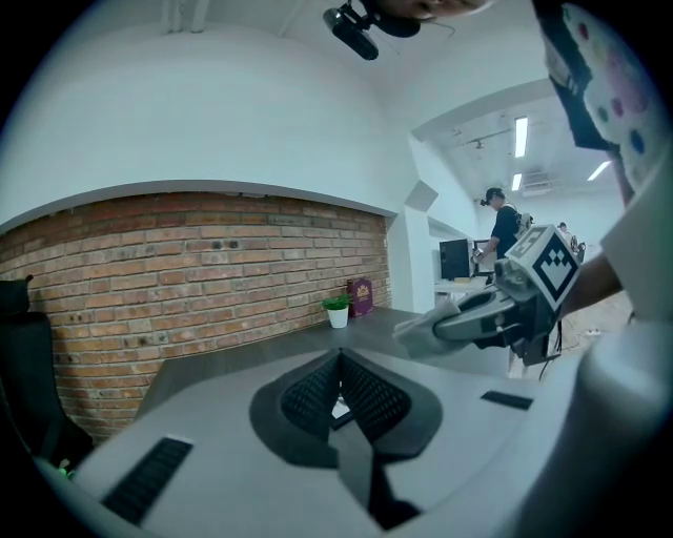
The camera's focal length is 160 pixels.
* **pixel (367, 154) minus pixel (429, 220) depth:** -22.7 inches.
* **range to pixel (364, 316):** 34.8 inches.
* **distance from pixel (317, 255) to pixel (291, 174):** 16.8 inches.
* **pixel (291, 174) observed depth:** 25.0 inches.
